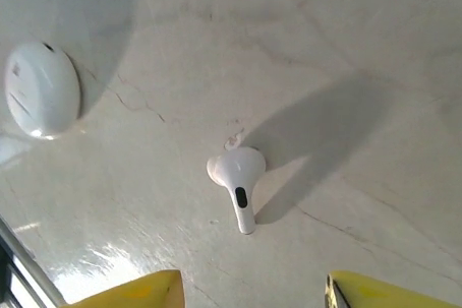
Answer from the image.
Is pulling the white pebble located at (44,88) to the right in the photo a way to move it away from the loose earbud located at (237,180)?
no

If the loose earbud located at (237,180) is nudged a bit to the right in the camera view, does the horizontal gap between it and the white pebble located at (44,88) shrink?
no

